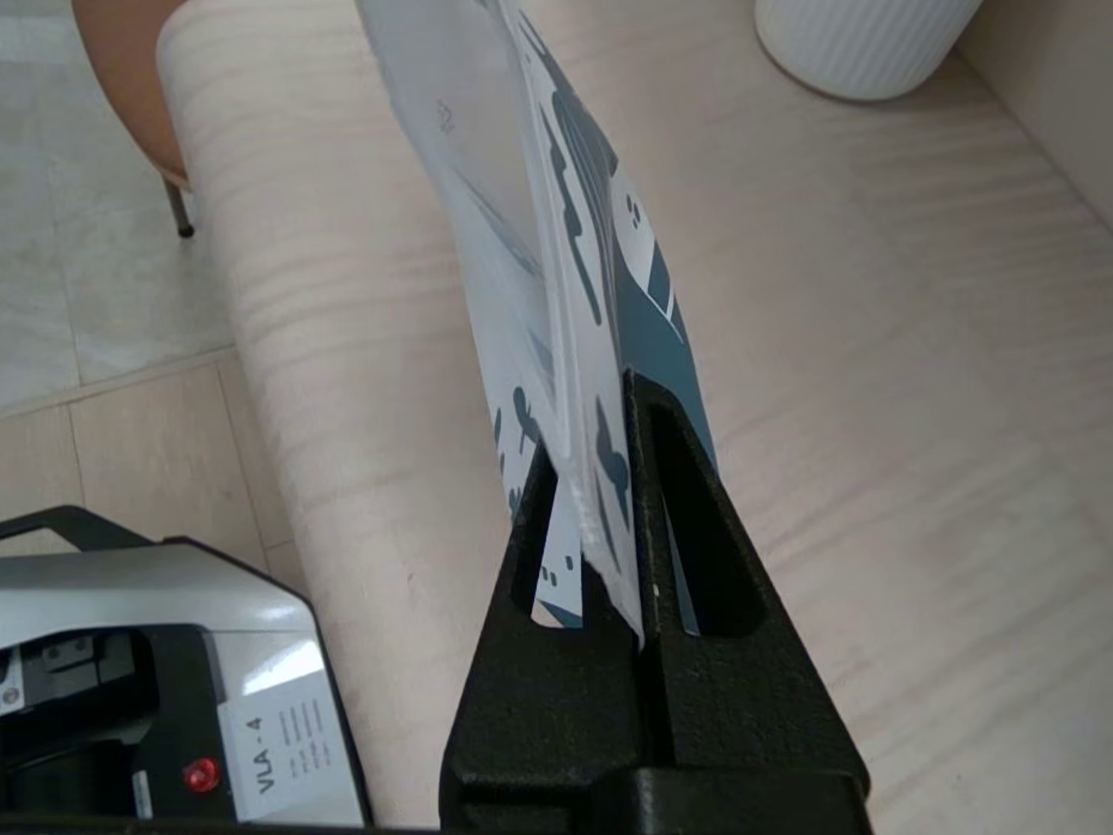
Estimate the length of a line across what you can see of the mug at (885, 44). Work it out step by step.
Real size ≈ 8.1 cm
Endpoints: (762, 44), (954, 44)
Size in pixels = 954 − 762 = 192 px
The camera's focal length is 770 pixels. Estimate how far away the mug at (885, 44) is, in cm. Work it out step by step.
Depth = focal length × real size ÷ size in pixels = 770 × 8.1 ÷ 192 = 32.5 cm
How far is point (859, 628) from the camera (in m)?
0.25
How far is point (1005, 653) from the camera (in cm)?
24.6
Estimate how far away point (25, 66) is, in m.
1.35
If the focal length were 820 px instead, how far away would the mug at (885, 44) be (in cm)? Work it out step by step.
Depth = focal length × real size ÷ size in pixels = 820 × 8.1 ÷ 192 = 34.6 cm
